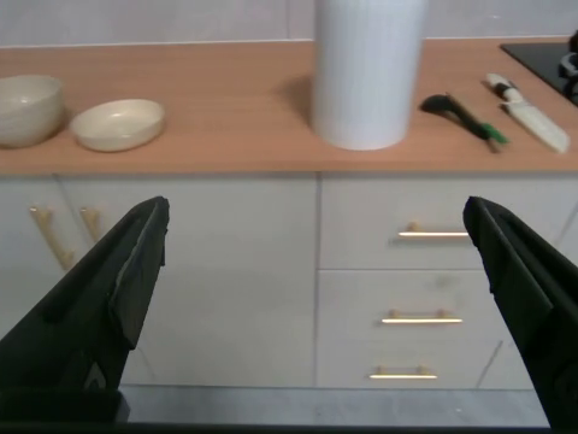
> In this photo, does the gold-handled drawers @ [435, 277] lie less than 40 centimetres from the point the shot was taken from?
No
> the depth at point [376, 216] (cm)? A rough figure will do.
60
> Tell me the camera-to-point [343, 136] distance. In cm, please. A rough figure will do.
53
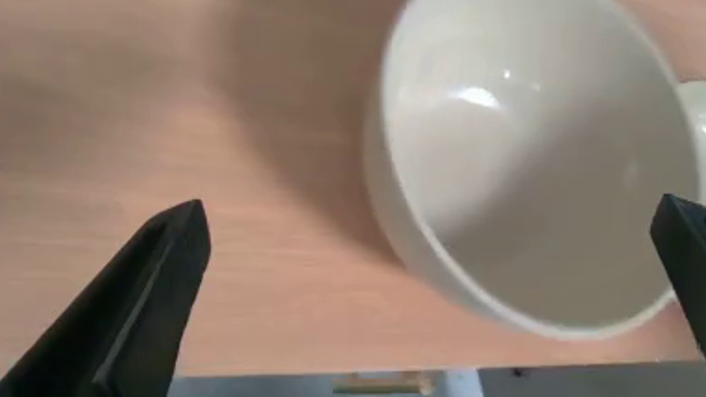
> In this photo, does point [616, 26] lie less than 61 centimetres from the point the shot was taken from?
Yes
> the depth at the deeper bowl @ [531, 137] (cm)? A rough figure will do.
28
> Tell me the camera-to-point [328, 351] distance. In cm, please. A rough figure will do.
22
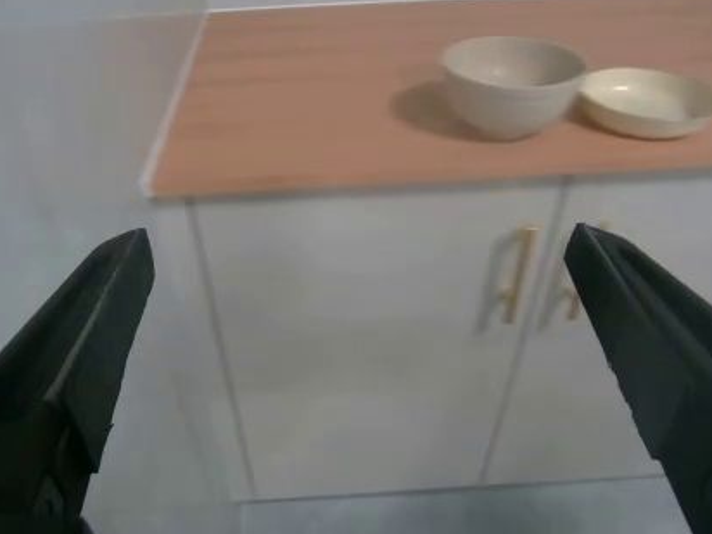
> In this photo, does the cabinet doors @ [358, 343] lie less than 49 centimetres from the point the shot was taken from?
No
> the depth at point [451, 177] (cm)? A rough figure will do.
55
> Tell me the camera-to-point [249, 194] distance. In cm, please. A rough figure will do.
55
